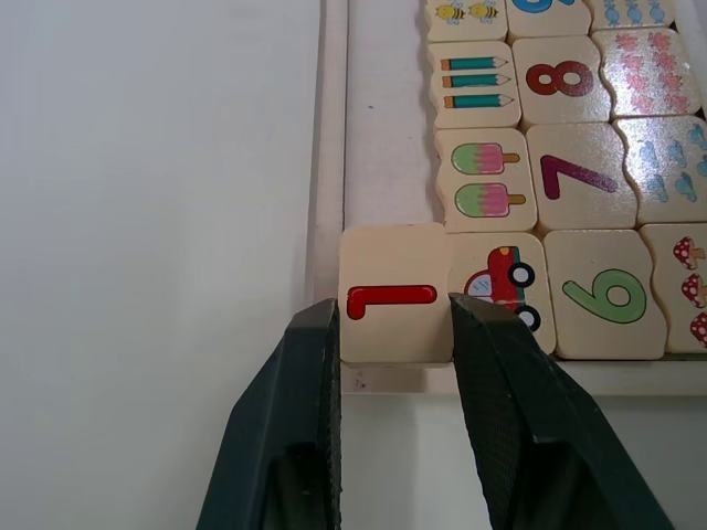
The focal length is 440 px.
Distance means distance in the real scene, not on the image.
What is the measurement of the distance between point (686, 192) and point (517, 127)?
0.171ft

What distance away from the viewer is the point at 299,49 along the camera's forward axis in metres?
0.162

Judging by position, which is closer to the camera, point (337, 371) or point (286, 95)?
point (337, 371)

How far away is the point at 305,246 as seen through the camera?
135mm

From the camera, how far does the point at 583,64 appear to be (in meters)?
0.142

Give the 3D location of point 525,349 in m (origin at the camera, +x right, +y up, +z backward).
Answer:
(0.028, -0.014, -0.072)

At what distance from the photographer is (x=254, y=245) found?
5.41 inches

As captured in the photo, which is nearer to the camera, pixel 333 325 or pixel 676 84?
pixel 333 325

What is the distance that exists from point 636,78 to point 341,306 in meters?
0.124

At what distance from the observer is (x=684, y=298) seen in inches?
4.56

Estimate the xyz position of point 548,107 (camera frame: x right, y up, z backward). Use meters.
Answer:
(0.062, 0.050, -0.138)

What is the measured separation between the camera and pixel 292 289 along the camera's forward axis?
0.131 m

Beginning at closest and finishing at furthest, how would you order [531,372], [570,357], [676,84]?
[531,372] < [570,357] < [676,84]

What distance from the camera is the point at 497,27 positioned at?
151 millimetres

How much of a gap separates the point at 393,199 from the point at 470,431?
0.242 feet

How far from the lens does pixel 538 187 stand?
0.425ft

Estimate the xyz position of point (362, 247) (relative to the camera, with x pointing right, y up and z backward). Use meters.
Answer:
(0.002, 0.004, -0.106)

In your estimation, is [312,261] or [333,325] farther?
[312,261]

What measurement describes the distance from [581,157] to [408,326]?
0.081 meters

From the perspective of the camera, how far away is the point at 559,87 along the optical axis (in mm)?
140

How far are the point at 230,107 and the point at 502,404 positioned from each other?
5.37 inches

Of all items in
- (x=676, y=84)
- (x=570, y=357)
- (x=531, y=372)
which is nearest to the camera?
(x=531, y=372)

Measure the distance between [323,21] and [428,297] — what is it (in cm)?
12.3
